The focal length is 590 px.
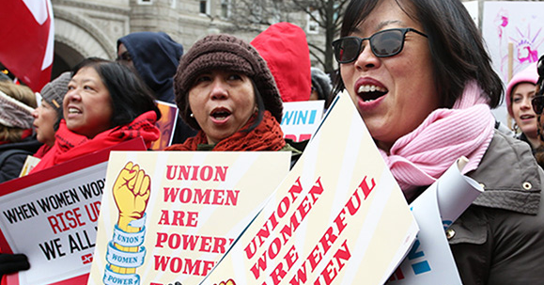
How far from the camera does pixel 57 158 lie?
10.3 ft

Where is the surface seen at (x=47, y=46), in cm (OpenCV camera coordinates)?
(-188, -80, 498)

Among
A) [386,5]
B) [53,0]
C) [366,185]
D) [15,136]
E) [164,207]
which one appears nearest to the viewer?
[366,185]

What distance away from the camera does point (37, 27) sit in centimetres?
493

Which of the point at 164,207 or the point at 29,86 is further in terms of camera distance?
the point at 29,86

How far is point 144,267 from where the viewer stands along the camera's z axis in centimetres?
222

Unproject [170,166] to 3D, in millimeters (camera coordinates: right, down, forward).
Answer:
(-393, 91, 2296)

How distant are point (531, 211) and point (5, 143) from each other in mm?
3590

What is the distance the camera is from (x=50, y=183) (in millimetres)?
2878

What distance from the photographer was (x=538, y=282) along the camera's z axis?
1326 millimetres

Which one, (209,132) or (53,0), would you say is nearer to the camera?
(209,132)

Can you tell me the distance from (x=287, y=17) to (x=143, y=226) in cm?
1999

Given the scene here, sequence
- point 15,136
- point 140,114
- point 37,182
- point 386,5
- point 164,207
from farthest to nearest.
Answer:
point 15,136, point 140,114, point 37,182, point 164,207, point 386,5

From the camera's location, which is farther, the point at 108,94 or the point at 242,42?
the point at 108,94

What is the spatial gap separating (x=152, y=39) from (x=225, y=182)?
7.72 ft

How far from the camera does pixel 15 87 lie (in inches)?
167

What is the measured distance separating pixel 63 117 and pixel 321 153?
8.16 ft

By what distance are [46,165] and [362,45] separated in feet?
7.18

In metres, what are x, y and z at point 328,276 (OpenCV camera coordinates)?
(0.12, 0.29, 1.27)

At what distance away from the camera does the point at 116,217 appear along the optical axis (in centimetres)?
238

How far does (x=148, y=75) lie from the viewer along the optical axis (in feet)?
13.9

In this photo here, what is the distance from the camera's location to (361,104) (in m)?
1.65

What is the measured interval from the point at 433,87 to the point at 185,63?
4.30 feet
